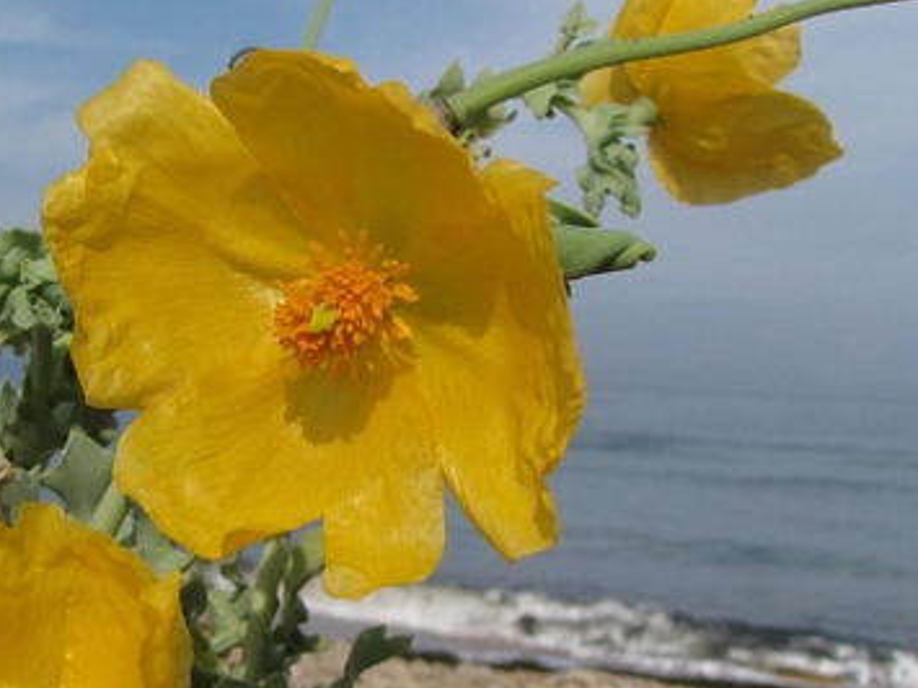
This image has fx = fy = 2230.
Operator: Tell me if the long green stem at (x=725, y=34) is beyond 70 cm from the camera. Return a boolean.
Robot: false
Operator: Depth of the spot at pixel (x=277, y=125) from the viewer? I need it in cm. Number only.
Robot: 28.0
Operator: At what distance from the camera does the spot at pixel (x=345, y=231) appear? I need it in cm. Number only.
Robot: 29.3
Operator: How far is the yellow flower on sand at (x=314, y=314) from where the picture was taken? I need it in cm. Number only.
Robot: 28.4
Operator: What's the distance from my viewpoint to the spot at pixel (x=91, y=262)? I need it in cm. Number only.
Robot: 27.4
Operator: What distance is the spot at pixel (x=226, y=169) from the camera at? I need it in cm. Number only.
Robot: 28.5
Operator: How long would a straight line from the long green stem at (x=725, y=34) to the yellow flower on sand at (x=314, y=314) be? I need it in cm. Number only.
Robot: 6.2
